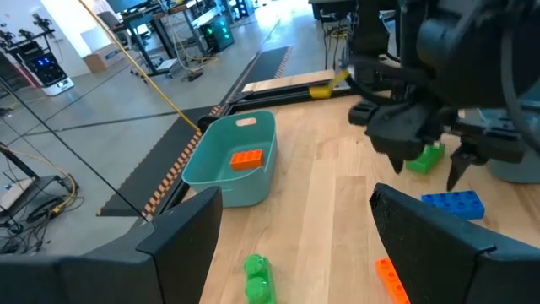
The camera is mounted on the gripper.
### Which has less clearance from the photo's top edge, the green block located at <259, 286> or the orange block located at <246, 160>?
the orange block

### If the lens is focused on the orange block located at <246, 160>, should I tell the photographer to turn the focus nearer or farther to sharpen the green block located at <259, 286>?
nearer

